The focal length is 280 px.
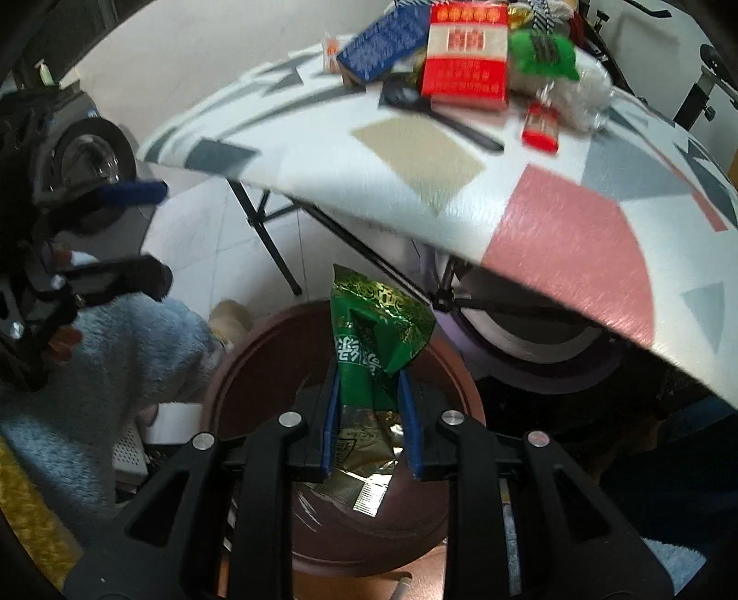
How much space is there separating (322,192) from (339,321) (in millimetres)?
68

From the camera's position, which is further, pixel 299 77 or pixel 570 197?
pixel 299 77

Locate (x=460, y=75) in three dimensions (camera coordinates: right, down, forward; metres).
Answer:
(0.058, -0.140, 0.133)

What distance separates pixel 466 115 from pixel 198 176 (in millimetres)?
1366

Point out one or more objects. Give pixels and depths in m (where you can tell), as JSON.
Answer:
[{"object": "blue fleece", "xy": [115, 360]}, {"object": "red box", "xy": [466, 50]}, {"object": "bin", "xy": [258, 364], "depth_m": 0.285}, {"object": "table", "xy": [553, 207], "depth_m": 0.102}, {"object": "red lighter", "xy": [542, 124], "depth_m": 0.129}, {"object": "green pouch", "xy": [546, 53]}]

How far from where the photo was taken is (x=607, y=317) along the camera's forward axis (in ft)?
0.266

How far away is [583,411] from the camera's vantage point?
0.352m

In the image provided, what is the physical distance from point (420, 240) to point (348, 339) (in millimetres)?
50

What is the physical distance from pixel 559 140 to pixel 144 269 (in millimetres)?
236

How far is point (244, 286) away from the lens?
742 millimetres

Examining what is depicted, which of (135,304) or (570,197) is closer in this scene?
(570,197)

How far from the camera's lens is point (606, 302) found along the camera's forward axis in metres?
0.082

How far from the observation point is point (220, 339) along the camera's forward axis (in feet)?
1.690

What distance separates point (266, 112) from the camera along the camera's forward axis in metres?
0.210

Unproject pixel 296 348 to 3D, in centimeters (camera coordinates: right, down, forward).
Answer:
(-8.3, 5.9, 31.1)

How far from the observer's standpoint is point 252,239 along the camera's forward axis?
837mm

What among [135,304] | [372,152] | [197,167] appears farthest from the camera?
[135,304]

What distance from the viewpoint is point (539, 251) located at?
0.097 metres
